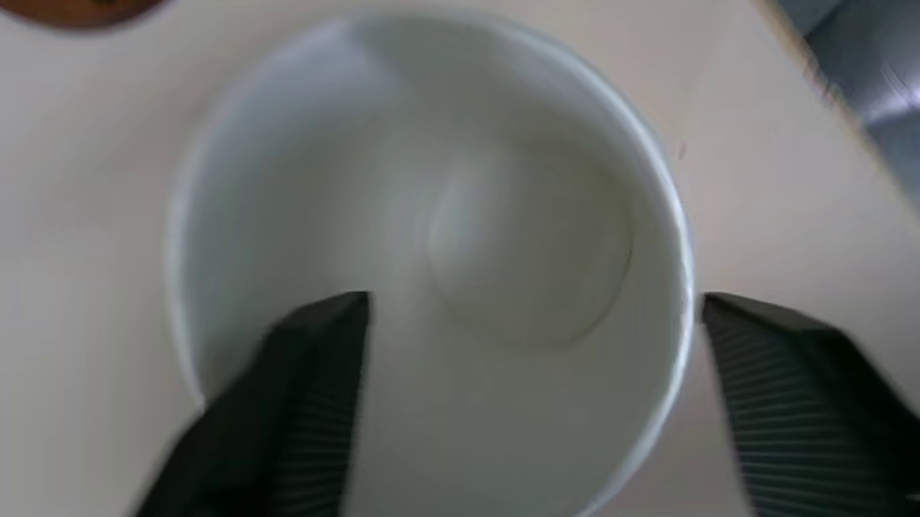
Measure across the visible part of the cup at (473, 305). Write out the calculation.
Actual span ≈ 7.3 cm
Edge pixels: (235, 87), (642, 459)
Apparent span = √((642 - 235)² + (459 - 87)²) = 551 px
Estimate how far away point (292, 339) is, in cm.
8.2
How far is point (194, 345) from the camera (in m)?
0.085
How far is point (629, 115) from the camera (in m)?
0.078
